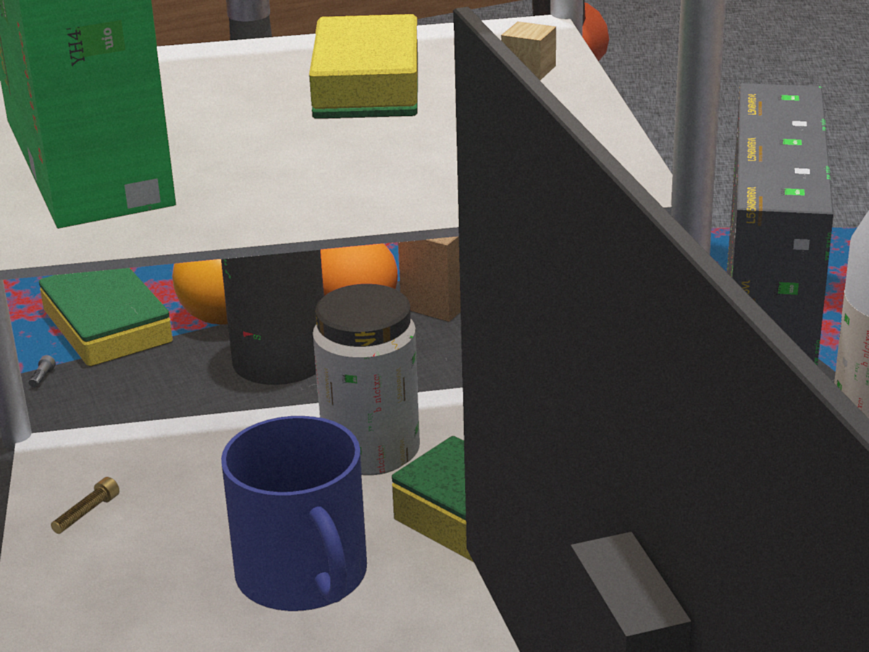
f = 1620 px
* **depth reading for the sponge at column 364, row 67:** 93.5 cm
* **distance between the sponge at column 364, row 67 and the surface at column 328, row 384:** 25.1 cm
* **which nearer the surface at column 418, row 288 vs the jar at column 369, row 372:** the jar at column 369, row 372
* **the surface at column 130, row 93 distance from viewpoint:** 81.3 cm
